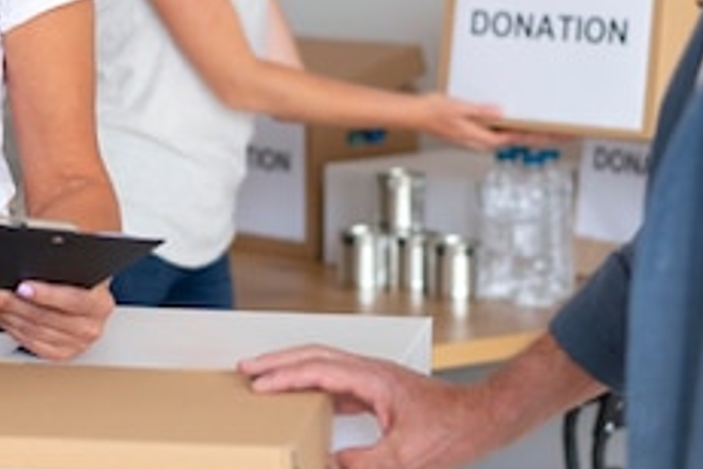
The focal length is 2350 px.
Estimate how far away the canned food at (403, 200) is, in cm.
390.4
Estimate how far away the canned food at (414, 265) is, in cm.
380.9
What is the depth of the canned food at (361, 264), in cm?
385.0
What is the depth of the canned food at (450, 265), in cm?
374.8
